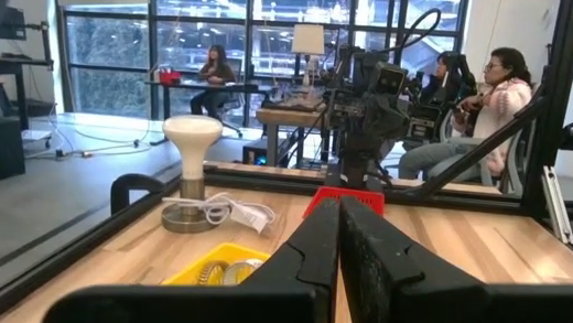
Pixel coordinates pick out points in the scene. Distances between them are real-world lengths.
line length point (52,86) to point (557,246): 17.8ft
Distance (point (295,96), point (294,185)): 5.3ft
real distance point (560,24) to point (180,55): 14.5ft
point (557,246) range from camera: 1.9ft
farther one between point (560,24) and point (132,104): point (132,104)
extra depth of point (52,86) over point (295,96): 7.7ft
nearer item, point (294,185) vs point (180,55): point (294,185)
